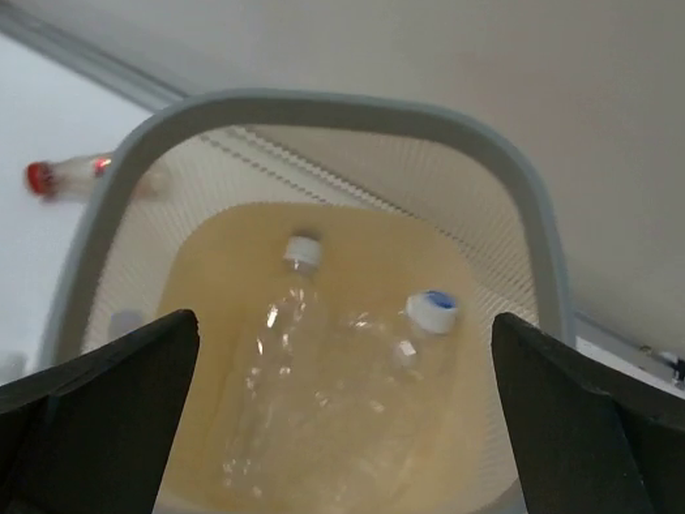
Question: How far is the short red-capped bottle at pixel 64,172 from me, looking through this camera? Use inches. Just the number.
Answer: 23.6

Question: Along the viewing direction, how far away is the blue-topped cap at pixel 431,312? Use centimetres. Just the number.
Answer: 37.8

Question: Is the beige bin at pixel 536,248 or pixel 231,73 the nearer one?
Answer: beige bin at pixel 536,248

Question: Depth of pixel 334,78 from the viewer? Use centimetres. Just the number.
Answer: 53.8

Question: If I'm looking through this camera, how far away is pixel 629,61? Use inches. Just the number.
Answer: 14.2

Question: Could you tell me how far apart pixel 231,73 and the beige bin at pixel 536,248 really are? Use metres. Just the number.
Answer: 0.471

